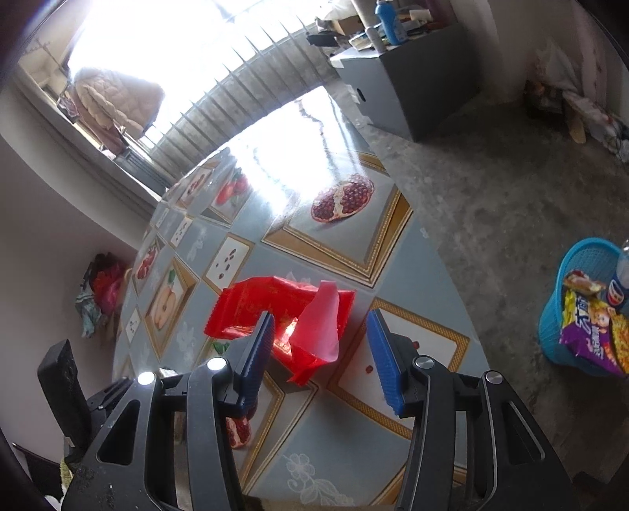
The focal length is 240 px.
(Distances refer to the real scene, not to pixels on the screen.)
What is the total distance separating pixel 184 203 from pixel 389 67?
0.770 meters

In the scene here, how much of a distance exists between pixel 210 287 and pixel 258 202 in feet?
0.384

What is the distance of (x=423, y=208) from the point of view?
714 mm

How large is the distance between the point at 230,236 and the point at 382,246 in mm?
195

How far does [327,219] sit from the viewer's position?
21.3 centimetres

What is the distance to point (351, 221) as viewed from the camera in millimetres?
198

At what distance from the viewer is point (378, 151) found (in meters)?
0.946

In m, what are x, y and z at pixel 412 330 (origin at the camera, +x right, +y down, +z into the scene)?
(0.055, 0.043, 0.134)

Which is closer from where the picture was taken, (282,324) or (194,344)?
(282,324)

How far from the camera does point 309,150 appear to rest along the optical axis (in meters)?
0.289

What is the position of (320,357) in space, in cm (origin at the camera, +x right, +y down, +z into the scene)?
(0.0, 5.0, 11.6)

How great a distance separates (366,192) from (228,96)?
2259 mm

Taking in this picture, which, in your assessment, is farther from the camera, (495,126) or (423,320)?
(495,126)

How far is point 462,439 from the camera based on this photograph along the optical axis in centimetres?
8.7

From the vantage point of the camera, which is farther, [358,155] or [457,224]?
[457,224]

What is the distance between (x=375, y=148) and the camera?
96.7 centimetres

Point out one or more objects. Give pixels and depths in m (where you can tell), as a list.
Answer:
- blue basket (582,260)
- crumpled red wrapper (283,315): 0.167 m
- concrete floor (511,197): 0.560 m

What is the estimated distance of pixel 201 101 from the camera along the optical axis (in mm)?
1678
